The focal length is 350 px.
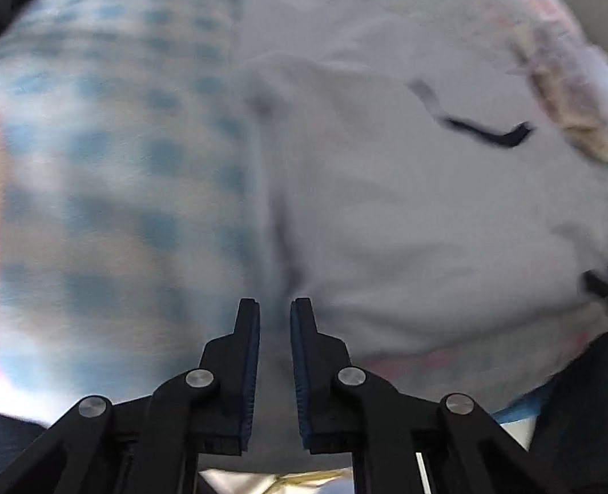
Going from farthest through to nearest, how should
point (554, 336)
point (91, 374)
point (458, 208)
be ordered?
point (554, 336) → point (458, 208) → point (91, 374)

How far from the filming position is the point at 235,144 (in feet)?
0.491

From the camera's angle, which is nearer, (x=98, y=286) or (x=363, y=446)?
(x=363, y=446)

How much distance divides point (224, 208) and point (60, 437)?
0.103 meters

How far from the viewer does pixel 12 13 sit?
0.127 meters

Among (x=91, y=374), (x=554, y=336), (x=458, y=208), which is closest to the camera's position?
(x=91, y=374)

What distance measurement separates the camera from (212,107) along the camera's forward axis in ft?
0.499

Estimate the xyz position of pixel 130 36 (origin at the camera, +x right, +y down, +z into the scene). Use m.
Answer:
(-0.094, -0.115, 0.150)

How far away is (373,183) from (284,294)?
0.239 feet

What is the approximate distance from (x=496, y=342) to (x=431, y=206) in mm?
101

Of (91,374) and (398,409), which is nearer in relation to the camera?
(398,409)

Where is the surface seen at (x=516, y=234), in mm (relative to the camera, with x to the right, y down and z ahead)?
(145, -5, 208)

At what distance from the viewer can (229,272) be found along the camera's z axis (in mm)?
133

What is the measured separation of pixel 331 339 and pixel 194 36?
17.7cm

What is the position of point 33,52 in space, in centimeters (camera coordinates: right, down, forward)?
(-13.0, -9.2, 11.3)

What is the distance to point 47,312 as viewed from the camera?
9.0 cm

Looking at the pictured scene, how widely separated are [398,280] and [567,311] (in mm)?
203

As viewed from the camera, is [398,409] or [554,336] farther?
[554,336]

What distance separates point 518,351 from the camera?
0.207 meters

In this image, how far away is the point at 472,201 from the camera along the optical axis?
20.2cm

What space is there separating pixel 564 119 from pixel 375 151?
371mm

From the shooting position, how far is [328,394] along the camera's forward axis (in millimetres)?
80

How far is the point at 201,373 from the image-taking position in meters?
0.078
